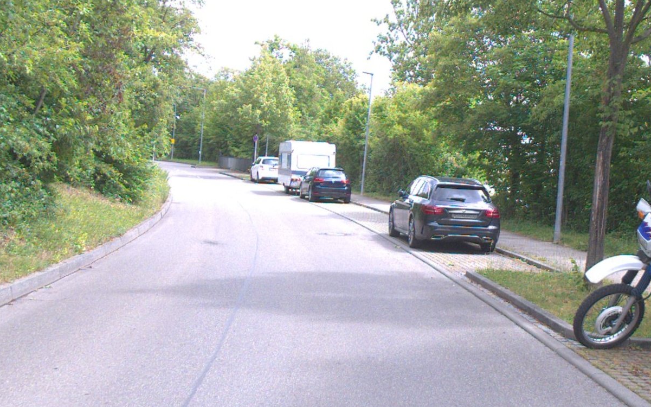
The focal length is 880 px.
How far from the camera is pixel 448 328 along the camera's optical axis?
895 centimetres

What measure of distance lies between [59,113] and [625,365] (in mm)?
10401

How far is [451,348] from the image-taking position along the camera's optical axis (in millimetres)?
7950

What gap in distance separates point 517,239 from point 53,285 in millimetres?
12470

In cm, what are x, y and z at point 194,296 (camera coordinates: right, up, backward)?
(-161, -110, -1102)

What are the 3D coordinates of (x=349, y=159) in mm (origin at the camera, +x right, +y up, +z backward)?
(1460, 2498, -51517)

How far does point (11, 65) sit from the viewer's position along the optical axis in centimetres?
1138

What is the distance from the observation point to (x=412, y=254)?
16.9 meters

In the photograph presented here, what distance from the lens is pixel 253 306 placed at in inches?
407

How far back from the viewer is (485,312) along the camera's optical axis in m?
9.94

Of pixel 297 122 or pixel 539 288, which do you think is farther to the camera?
pixel 297 122

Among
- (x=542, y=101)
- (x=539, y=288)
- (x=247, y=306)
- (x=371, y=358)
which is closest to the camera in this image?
(x=371, y=358)

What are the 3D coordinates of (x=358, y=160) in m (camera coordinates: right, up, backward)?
(1.92, 2.42, -51.22)

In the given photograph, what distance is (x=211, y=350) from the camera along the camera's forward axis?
7851 millimetres

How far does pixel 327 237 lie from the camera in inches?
806

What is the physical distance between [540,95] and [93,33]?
1456 centimetres

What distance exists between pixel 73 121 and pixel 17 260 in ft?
8.83

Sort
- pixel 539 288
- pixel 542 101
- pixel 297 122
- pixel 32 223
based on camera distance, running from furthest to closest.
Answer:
pixel 297 122 → pixel 542 101 → pixel 32 223 → pixel 539 288

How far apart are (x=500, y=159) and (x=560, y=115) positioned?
7560 mm

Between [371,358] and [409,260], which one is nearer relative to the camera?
[371,358]

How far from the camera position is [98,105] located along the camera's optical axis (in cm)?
1503

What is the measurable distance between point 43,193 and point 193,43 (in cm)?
1328

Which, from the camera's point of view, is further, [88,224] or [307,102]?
[307,102]
